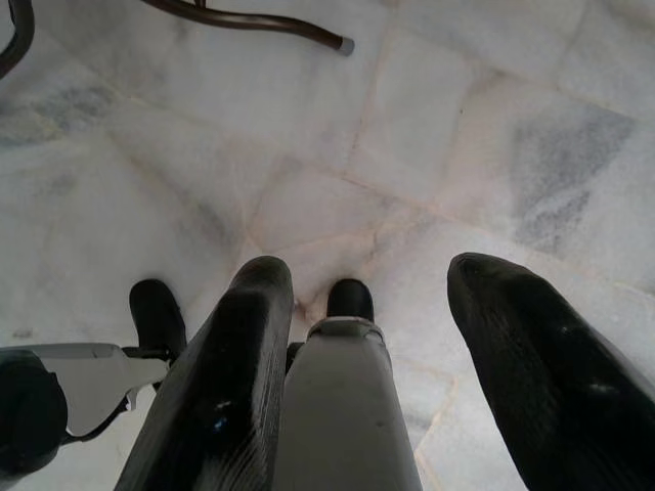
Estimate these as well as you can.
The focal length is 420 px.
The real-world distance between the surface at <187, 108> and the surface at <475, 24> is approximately 49 cm.
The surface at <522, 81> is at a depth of 65 cm.
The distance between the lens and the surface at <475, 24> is 66 cm.
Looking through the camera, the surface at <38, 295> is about 69 cm away.
